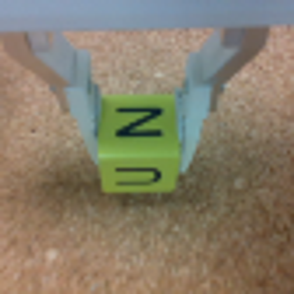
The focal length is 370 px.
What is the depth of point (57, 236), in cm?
19.2
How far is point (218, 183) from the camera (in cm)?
20.3
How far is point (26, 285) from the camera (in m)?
0.178
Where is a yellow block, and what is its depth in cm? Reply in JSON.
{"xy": [138, 145], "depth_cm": 16.2}
